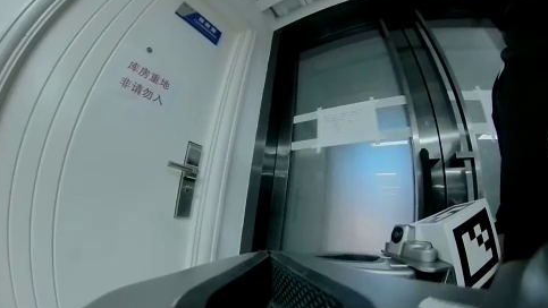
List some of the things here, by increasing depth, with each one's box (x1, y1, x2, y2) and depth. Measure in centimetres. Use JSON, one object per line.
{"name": "white paper sign", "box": [102, 44, 176, 112], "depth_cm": 50.0}
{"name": "white paper sign", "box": [318, 100, 379, 147], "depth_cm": 83.1}

